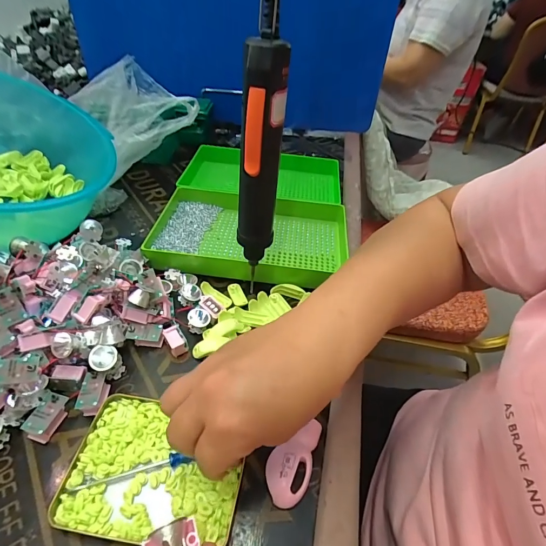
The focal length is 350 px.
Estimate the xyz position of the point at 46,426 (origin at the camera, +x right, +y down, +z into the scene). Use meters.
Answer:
(-0.182, 0.123, 0.279)

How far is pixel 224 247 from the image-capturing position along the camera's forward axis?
0.46 metres

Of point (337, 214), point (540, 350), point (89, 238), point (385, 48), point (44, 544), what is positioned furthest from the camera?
point (385, 48)

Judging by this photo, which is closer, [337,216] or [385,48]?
[337,216]

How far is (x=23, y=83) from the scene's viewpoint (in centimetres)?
47.6

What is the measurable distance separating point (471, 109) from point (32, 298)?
2786mm

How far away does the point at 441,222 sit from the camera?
32.8cm

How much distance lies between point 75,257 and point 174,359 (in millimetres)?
150

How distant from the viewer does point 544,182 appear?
10.01 inches

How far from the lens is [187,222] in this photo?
0.48 metres

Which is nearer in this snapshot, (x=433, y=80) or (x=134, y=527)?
(x=134, y=527)

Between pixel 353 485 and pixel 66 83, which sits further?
pixel 66 83

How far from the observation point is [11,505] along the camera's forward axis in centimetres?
25.2

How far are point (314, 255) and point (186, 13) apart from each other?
1.399 ft

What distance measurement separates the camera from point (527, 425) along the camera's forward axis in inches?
7.78

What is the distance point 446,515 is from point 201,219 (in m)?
0.42

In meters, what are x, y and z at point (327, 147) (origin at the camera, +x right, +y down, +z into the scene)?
(0.114, -0.264, 0.730)

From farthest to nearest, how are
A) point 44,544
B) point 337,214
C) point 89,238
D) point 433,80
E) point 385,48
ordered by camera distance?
1. point 433,80
2. point 385,48
3. point 337,214
4. point 89,238
5. point 44,544

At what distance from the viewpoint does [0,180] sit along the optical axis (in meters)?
0.46

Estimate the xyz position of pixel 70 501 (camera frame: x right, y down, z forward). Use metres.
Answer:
(-0.146, 0.164, 0.249)

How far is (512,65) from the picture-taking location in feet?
6.88

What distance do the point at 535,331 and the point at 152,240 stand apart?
396mm

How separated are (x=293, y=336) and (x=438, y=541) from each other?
20.0 centimetres
